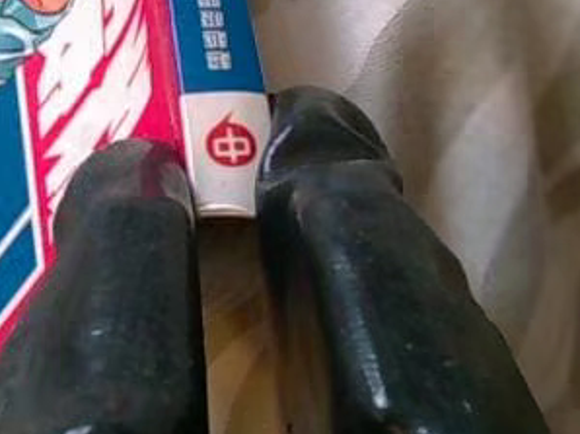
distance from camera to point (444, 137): 6in
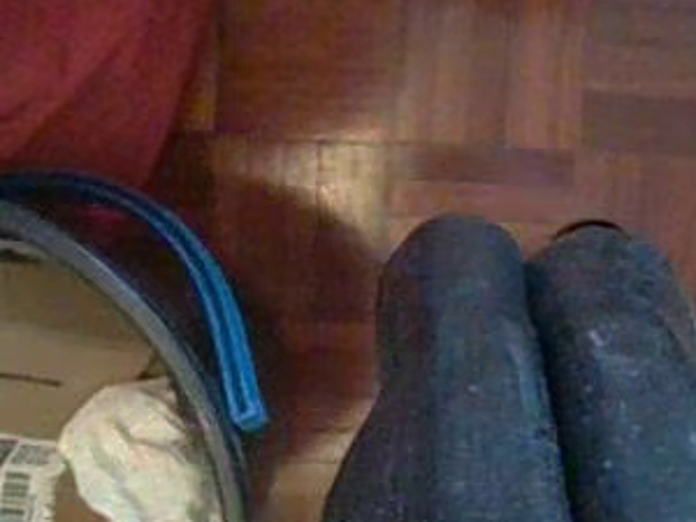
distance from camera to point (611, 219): 25in
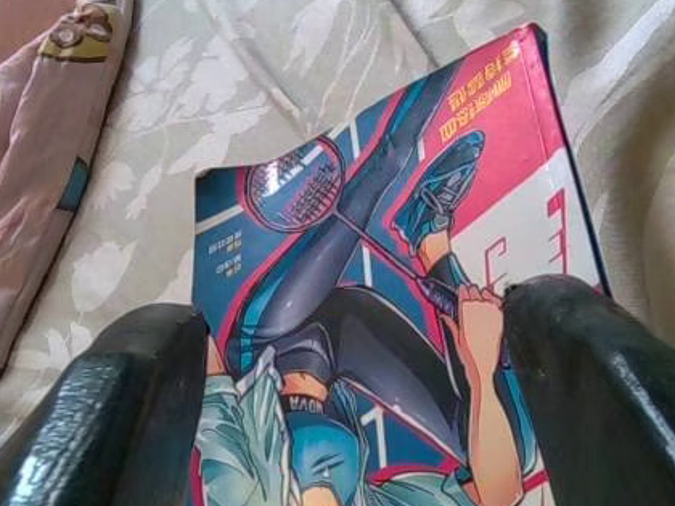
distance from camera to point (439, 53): 10in
